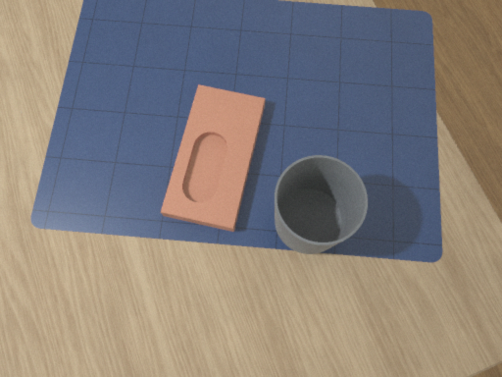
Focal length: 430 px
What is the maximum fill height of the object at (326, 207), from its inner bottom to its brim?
~6.5 cm
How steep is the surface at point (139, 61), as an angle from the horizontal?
~0°
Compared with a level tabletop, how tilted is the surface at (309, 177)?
~87°
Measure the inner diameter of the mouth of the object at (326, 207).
~6.4 cm
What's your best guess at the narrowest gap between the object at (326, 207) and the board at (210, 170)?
~3.1 cm
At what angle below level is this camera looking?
~73°
